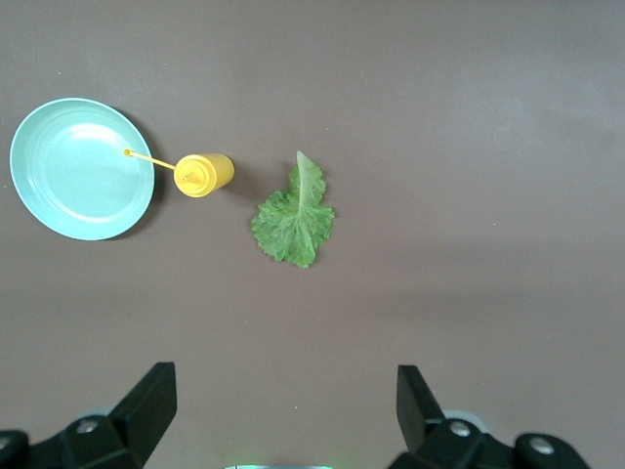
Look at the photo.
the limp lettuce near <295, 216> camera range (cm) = 56.4
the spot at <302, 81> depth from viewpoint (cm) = 54.1
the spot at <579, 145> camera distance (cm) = 57.5
